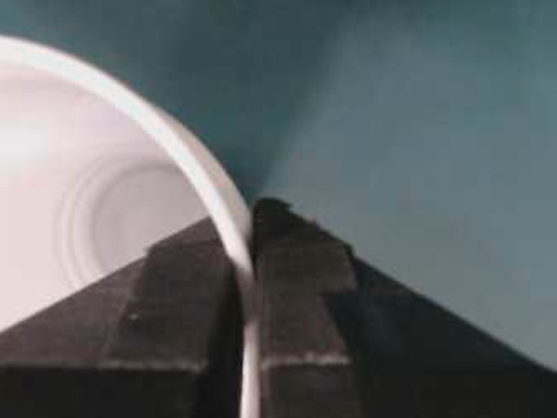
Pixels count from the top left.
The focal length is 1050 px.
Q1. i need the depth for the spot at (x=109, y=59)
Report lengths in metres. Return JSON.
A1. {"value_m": 0.205}

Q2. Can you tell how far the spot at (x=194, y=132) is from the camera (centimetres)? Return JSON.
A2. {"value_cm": 20.8}

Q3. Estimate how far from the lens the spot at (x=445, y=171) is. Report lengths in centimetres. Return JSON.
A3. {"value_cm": 20.6}

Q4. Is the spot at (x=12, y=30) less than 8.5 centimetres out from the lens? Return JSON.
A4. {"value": false}

